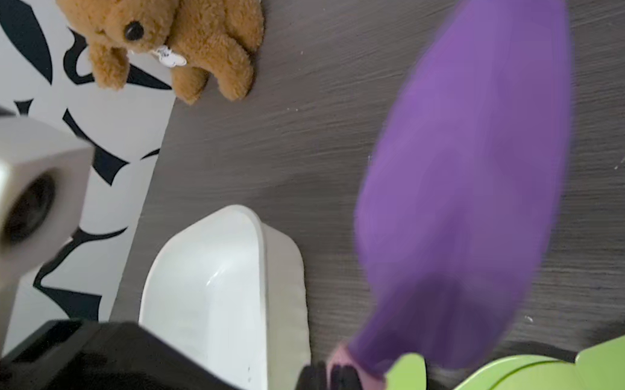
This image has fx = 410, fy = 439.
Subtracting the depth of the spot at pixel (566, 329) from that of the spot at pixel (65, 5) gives 194 millimeters.
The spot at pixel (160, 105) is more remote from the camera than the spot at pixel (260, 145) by 226 millimeters.
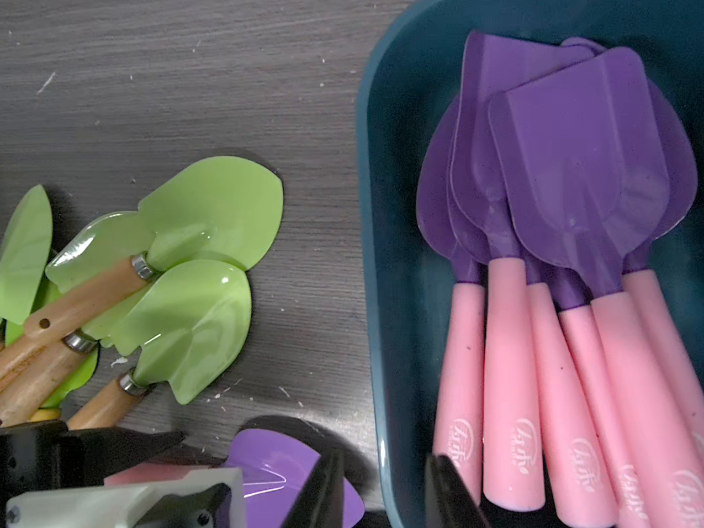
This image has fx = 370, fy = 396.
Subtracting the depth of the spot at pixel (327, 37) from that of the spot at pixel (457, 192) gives -62 millimeters.
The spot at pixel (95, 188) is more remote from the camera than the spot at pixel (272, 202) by 55 millimeters.
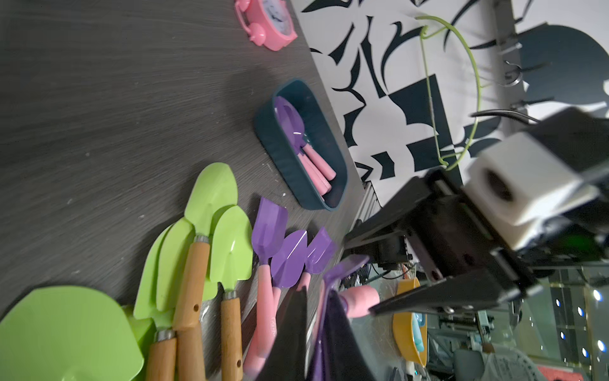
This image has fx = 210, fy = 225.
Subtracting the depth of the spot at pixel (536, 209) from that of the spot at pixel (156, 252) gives 107 millimeters.
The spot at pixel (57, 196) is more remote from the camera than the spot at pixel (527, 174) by 75 millimeters.
